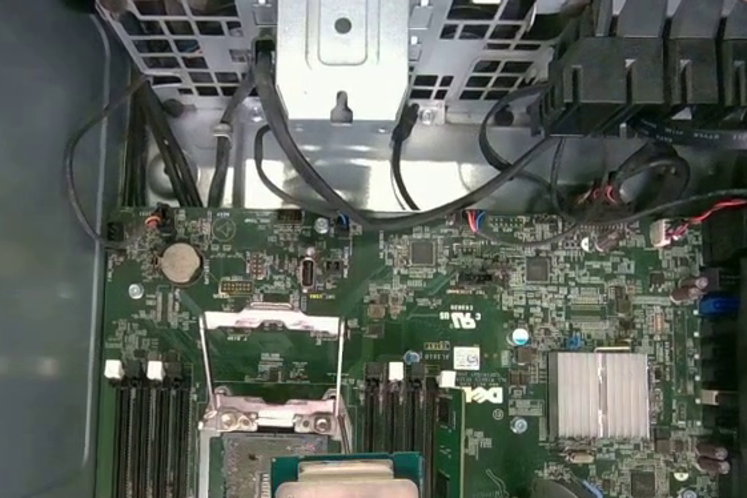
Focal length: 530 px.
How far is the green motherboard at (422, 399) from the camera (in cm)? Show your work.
Physical size ≈ 29.8 cm
Endpoints: (102, 396), (698, 402)
Apparent size = √((698 - 102)² + (402 - 396)²) = 596 px
Distance from the camera = focal length × physical size / apparent size = 530 × 29.8 / 596 = 26.5 cm
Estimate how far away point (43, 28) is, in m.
0.21
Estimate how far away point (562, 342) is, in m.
0.26
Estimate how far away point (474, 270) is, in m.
0.27
